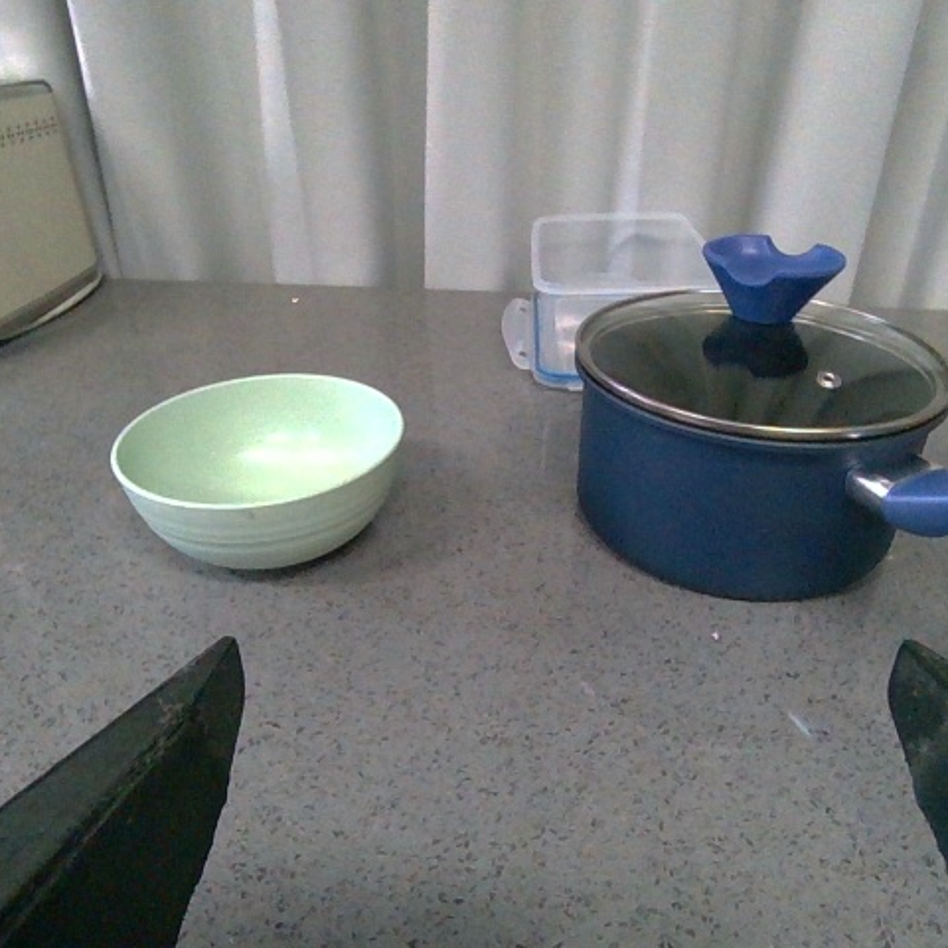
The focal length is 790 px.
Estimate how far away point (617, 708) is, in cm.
29.9
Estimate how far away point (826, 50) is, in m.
0.612
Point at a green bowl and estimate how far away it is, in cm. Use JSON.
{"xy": [259, 473], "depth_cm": 42.5}
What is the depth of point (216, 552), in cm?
33.7
